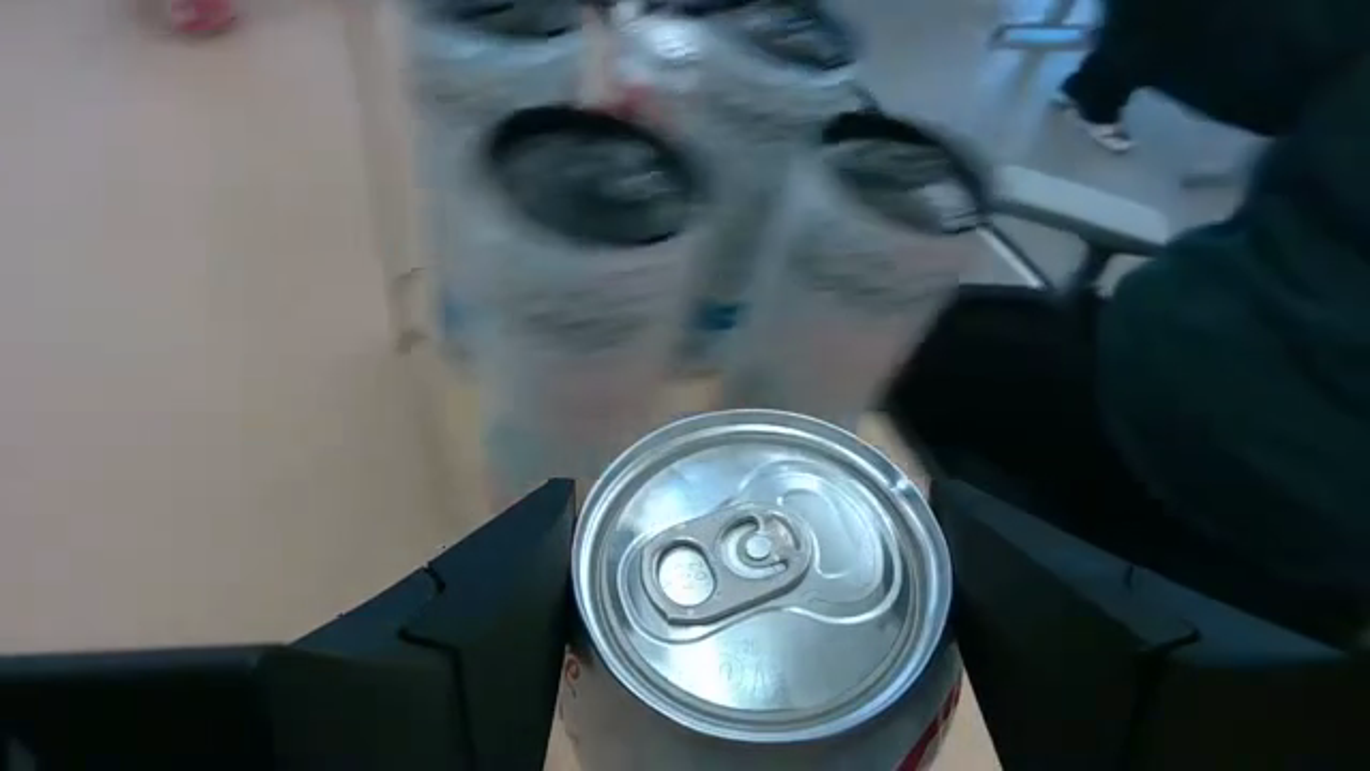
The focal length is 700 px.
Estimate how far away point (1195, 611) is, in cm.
6.5
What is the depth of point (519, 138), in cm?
16.7
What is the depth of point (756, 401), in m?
0.24
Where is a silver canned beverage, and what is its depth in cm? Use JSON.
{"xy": [763, 660], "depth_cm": 8.8}
